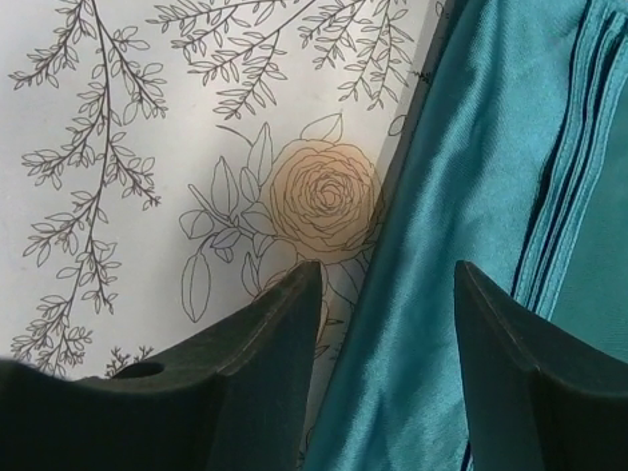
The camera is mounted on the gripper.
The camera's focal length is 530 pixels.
Measured at the fingertips, my distance to the cloth at (540, 179) is 8 centimeters.
